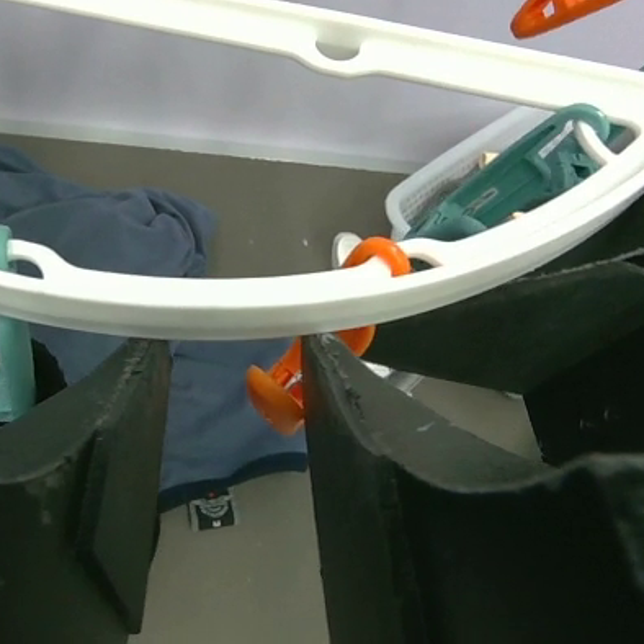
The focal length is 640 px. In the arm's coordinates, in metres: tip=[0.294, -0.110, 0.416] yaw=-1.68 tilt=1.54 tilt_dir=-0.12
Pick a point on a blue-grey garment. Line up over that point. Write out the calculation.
Blue-grey garment: pixel (108, 254)
Spot straight below the gripper: (97, 613)
Offset right in the picture ≈ -0.032 m
Offset up in the picture ≈ 0.254 m
Picture right, in the arm's axes = (cos(yaw), sin(yaw)) = (cos(-1.68), sin(-1.68)) = (-0.109, -0.994)
Picture up, in the arm's axes = (-sin(yaw), cos(yaw)) = (0.994, -0.109)
Move = offset right * picture right + offset up * picture up = -0.032 * (-0.109, -0.994) + 0.254 * (0.994, -0.109) = (0.256, 0.004) m
Goal = tip + move = (0.294, -0.110) + (0.256, 0.004) = (0.550, -0.106) m
Distance to move = sqrt(0.256^2 + 0.004^2) = 0.256 m
Lined up before moving (within 0.02 m)? 0.256 >= 0.02, so no
